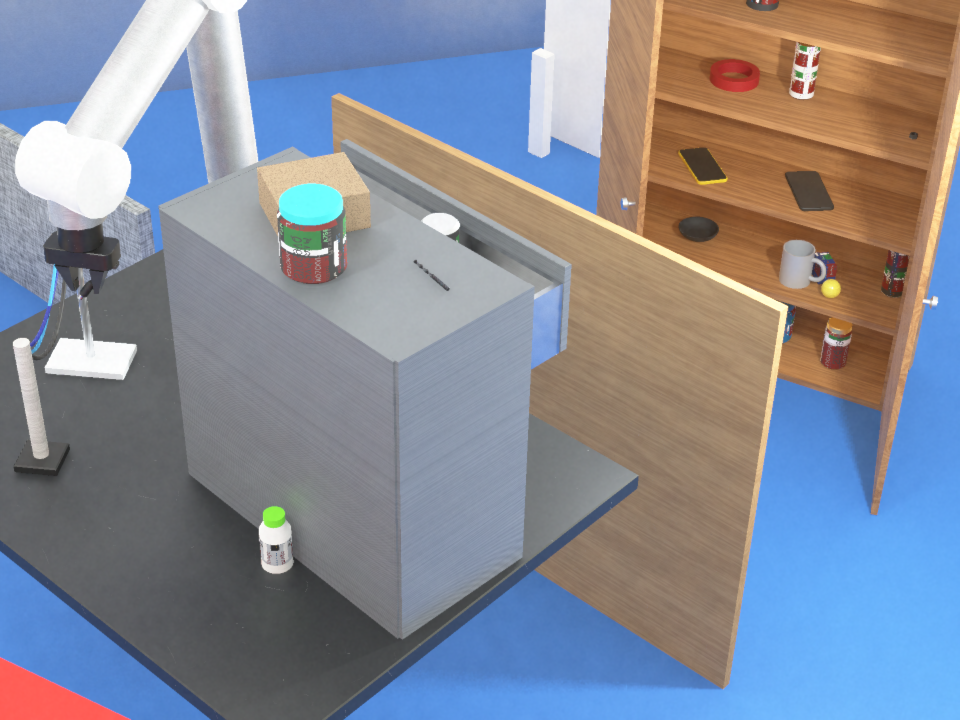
Report the depth value at the bottle located at (x=275, y=541).
(1) 13.4 ft
(2) 7.6 ft
(3) 41.6 ft
(4) 23.6 ft
(2)
Which one is deeper in the image, the jar located at (x=312, y=233) or the spot at pixel (x=75, y=375)?
(1) the jar located at (x=312, y=233)
(2) the spot at pixel (x=75, y=375)
(2)
Which is farther out, the spot at pixel (x=367, y=362) or the spot at pixel (x=91, y=334)?
(1) the spot at pixel (x=91, y=334)
(2) the spot at pixel (x=367, y=362)
(1)
Order the spot at pixel (x=11, y=179) and the spot at pixel (x=238, y=280) by distance to the camera: which is closest?
(1) the spot at pixel (x=238, y=280)
(2) the spot at pixel (x=11, y=179)
(1)
Depth reading at the spot at pixel (x=95, y=360)?
(1) 28.6 ft
(2) 19.4 ft
(3) 8.9 ft
(4) 13.1 ft
(3)
Let me know the depth of the spot at pixel (x=233, y=482).
(1) 54.3 ft
(2) 8.0 ft
(3) 28.6 ft
(4) 15.1 ft
(2)
